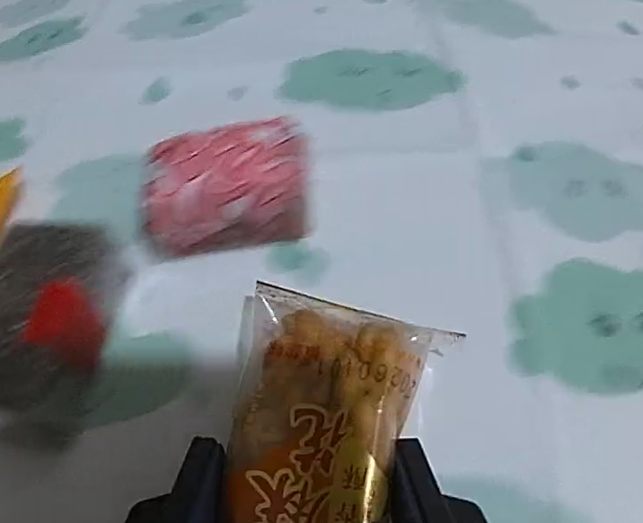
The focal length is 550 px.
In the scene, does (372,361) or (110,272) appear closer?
(372,361)

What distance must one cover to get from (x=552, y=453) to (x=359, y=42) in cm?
18.2

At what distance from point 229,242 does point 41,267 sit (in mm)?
56

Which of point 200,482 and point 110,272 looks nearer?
point 200,482

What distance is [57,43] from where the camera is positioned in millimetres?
254

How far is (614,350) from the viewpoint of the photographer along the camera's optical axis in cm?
14.0

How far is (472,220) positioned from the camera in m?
0.17

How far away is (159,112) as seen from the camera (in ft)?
0.69

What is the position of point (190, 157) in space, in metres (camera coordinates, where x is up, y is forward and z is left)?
(0.031, 0.156, 0.038)

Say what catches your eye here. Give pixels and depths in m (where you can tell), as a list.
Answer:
- grey packet (36, 323): 0.124 m
- pink packet (229, 184): 0.151 m
- clear snack pack (314, 494)

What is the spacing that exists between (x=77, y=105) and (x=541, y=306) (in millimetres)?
200

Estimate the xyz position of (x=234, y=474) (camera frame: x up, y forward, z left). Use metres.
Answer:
(-0.042, 0.102, 0.017)

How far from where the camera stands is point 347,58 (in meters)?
0.22

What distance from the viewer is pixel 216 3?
0.26 meters

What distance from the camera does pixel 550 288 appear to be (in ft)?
0.50

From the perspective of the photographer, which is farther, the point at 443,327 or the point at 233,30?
the point at 233,30

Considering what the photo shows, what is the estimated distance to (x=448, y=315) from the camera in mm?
150

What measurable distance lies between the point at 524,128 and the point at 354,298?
9.9 cm
